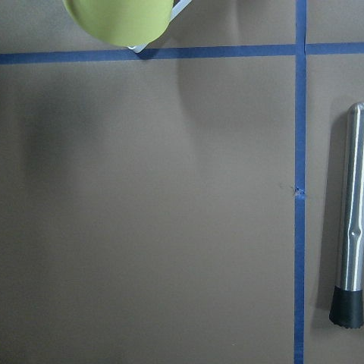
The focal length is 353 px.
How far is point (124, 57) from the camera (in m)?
0.33
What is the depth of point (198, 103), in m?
0.34
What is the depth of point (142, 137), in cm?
34.3
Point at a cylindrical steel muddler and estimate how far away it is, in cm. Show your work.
Location: (356, 212)
Edge pixels: (346, 327), (356, 103)
Apparent size = √((356 − 346)² + (327 − 103)²) = 224 px
Physical size ≈ 20.6 cm
Depth = focal length × physical size ÷ apparent size = 353 × 20.6 ÷ 224 = 32.5 cm
